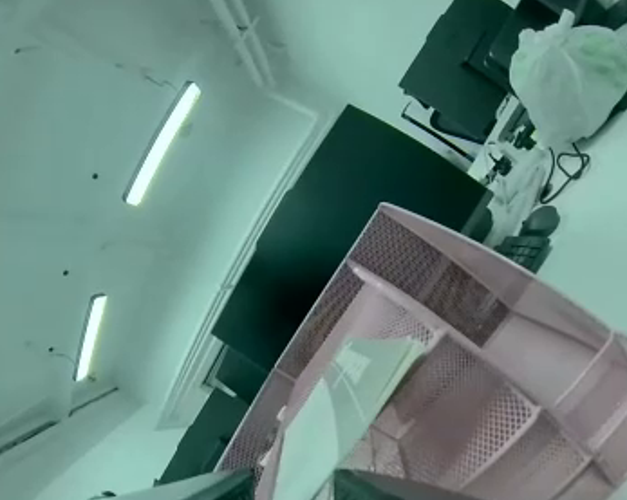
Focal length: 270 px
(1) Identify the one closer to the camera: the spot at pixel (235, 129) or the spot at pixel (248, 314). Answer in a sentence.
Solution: In this photo, of the spot at pixel (235, 129) and the spot at pixel (248, 314), the one closer to the camera is the spot at pixel (248, 314).
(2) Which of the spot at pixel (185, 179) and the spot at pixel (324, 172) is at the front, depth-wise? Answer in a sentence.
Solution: Comparing how far the spot at pixel (185, 179) and the spot at pixel (324, 172) are from the camera, the nearer is the spot at pixel (324, 172).
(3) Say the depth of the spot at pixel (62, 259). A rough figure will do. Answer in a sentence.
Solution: The estimated depth of the spot at pixel (62, 259) from the camera is 205 cm.
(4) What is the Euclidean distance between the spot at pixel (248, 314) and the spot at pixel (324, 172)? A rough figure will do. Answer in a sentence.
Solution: The Euclidean distance from the spot at pixel (248, 314) to the spot at pixel (324, 172) measures 29 cm.
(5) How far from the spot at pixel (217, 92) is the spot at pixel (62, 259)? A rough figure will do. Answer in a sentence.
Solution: The vector from the spot at pixel (62, 259) to the spot at pixel (217, 92) has a length of 230 cm.
